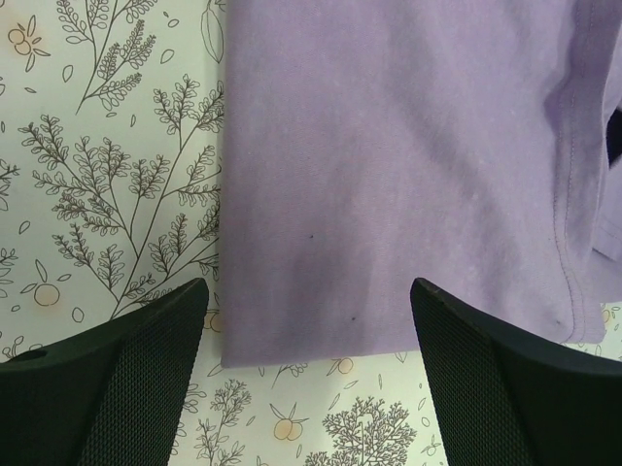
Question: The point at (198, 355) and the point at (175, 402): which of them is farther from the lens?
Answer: The point at (198, 355).

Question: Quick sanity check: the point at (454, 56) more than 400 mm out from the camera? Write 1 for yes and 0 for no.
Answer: 0

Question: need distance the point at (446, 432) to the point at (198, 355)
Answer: Approx. 109 mm.

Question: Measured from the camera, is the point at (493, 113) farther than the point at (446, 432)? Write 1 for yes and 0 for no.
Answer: 1

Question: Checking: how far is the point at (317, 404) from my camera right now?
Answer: Approx. 193 mm.

